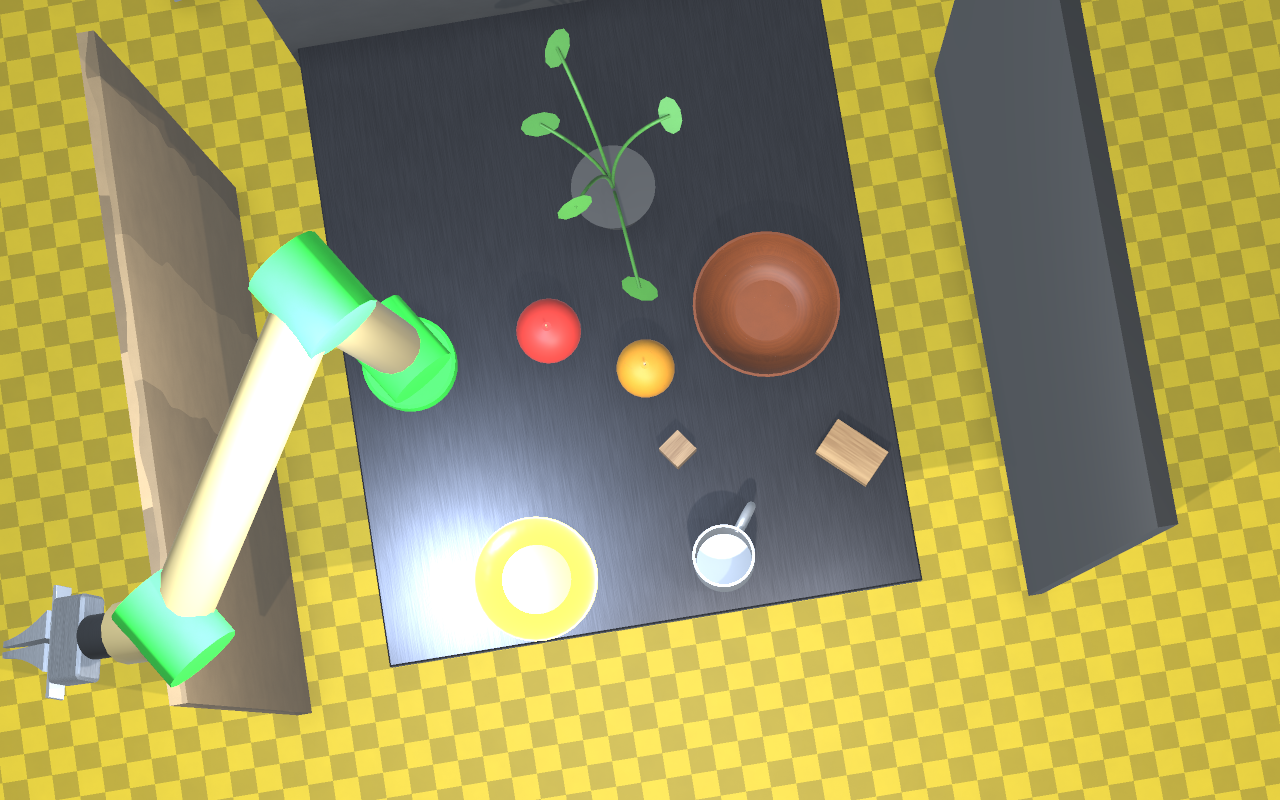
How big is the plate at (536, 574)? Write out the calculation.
Real span ≈ 14.0 cm
Edge pixels: (536, 517), (536, 640)
Span in the image = 640 - 517 = 123 px
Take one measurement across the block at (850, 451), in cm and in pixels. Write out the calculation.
Real span ≈ 6.7 cm
Edge pixels: (827, 436), (876, 469)
Span in the image = sqrt((876 - 827)^2 + (469 - 436)^2) = 59 px
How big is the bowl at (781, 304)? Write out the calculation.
Real span ≈ 16.6 cm
Edge pixels: (693, 304), (839, 304)
Span in the image = 839 - 693 = 146 px
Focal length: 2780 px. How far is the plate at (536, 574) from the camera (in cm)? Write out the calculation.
Distance = focal length * real span / span in the image = 2780 * 14.0 / 123 = 316.4 cm
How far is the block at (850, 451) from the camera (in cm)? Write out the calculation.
Distance = focal length * real span / span in the image = 2780 * 6.7 / 59 = 315.7 cm
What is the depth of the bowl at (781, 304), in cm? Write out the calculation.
Distance = focal length * real span / span in the image = 2780 * 16.6 / 146 = 316.1 cm
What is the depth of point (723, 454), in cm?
318.5
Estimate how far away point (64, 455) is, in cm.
396.7
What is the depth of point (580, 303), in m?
3.21
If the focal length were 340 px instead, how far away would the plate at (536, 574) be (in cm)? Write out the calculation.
Distance = focal length * real span / span in the image = 340 * 14.0 / 123 = 38.7 cm
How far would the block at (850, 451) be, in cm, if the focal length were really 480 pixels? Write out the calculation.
Distance = focal length * real span / span in the image = 480 * 6.7 / 59 = 54.5 cm
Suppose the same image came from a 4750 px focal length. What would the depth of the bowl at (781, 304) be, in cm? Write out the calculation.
Distance = focal length * real span / span in the image = 4750 * 16.6 / 146 = 540.1 cm
